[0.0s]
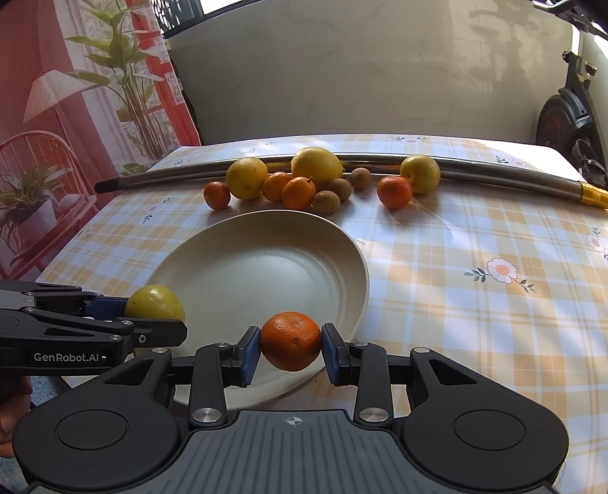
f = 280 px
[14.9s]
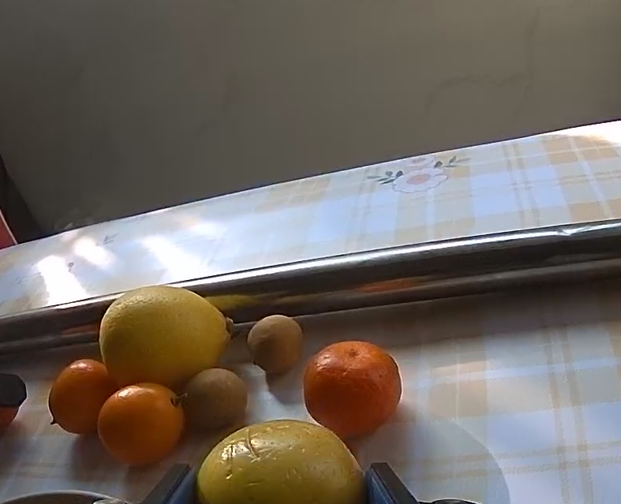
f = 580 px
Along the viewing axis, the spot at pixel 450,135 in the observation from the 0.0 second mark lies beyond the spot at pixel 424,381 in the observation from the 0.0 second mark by 43 inches.
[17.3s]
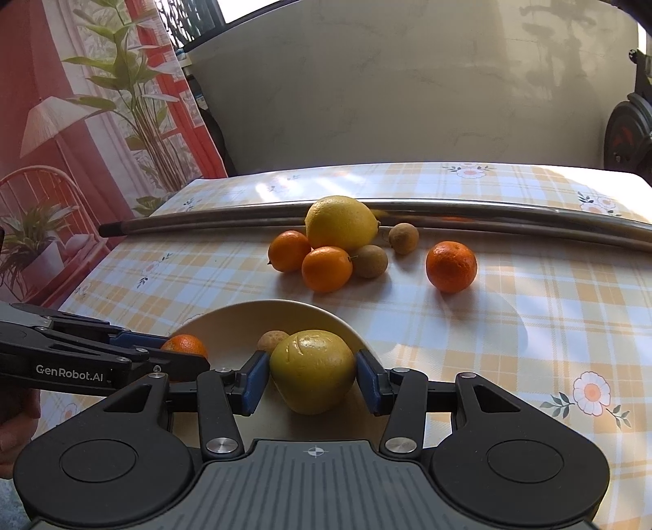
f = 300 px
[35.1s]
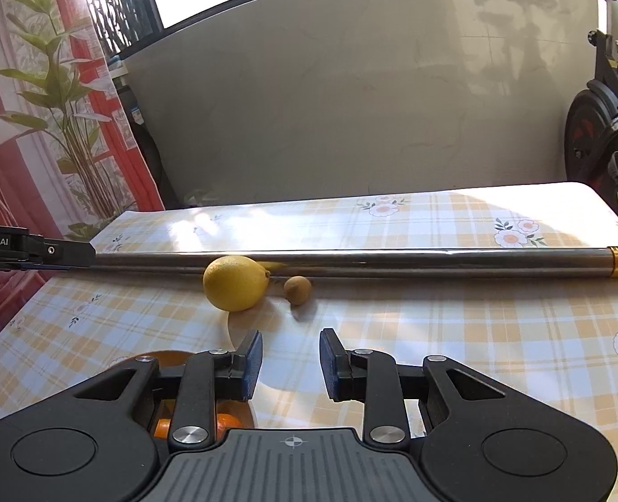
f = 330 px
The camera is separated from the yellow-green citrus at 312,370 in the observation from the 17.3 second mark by 5 inches.
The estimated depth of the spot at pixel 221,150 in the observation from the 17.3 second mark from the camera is 62 inches.
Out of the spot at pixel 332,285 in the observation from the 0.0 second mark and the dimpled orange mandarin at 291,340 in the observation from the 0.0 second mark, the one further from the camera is the spot at pixel 332,285 in the observation from the 0.0 second mark.
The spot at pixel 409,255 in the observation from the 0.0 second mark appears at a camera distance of 9 inches.
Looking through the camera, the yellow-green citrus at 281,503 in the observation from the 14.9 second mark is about 5 inches away.
